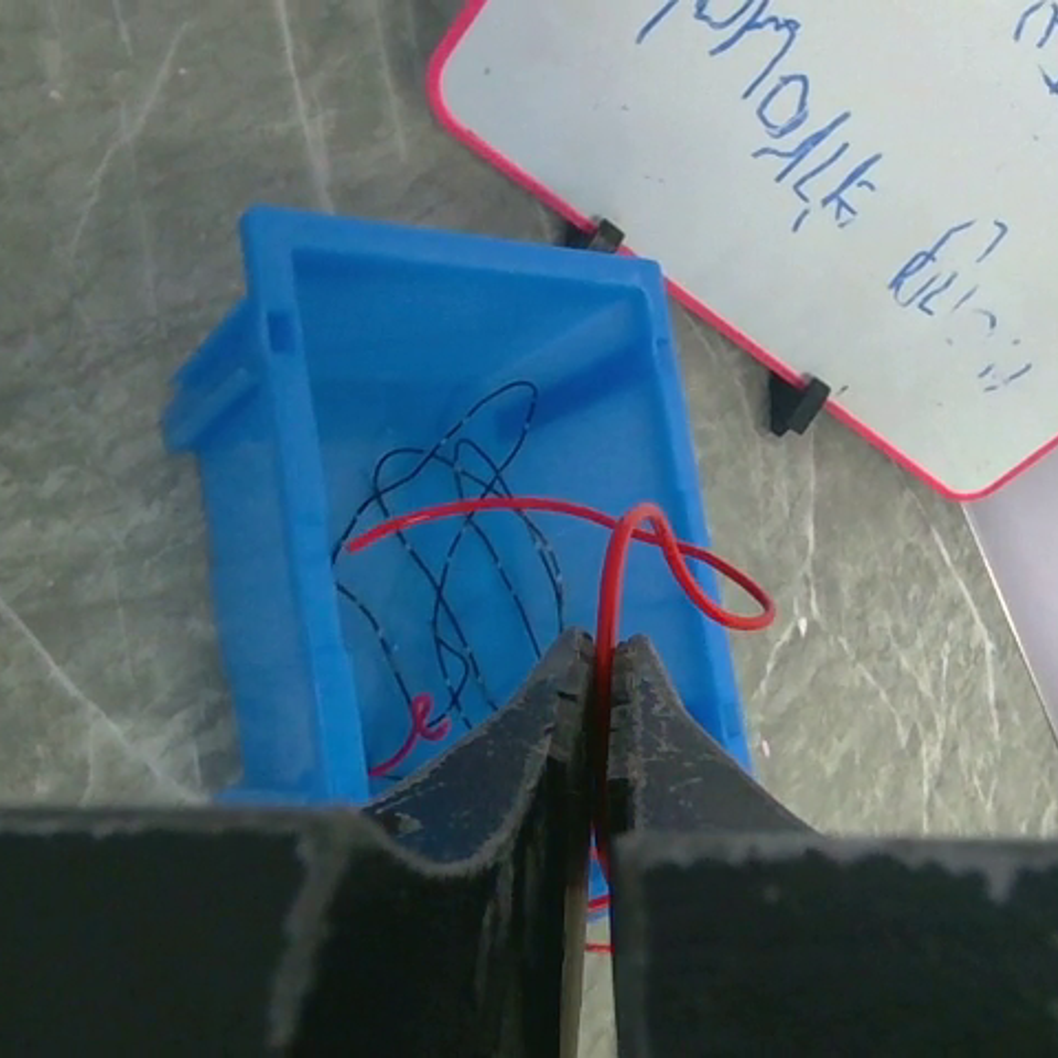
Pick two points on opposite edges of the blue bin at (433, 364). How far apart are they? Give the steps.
Physical size ≈ 17.2 cm
Edge pixels: (207, 523), (689, 439)
Size in the image = √((689 - 207)² + (523 - 439)²) = 489 px
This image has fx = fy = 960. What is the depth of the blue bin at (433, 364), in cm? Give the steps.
Distance = focal length × physical size / size in the image = 960 × 17.2 / 489 = 33.8 cm
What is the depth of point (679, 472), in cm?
34.5
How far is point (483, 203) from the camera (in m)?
0.449
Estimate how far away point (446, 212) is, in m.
0.434
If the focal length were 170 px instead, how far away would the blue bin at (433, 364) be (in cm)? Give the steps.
Distance = focal length × physical size / size in the image = 170 × 17.2 / 489 = 6.0 cm
